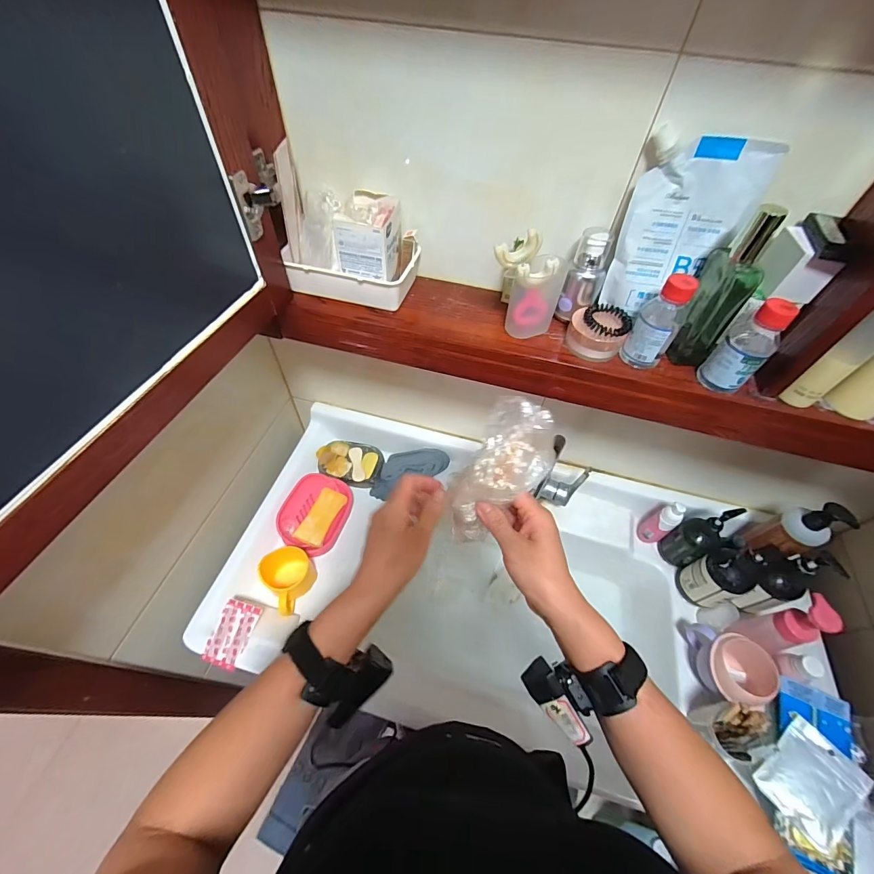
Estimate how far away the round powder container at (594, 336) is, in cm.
45.1
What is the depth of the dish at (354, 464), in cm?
81.6
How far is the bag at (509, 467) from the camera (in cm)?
38.8
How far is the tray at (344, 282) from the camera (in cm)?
50.0
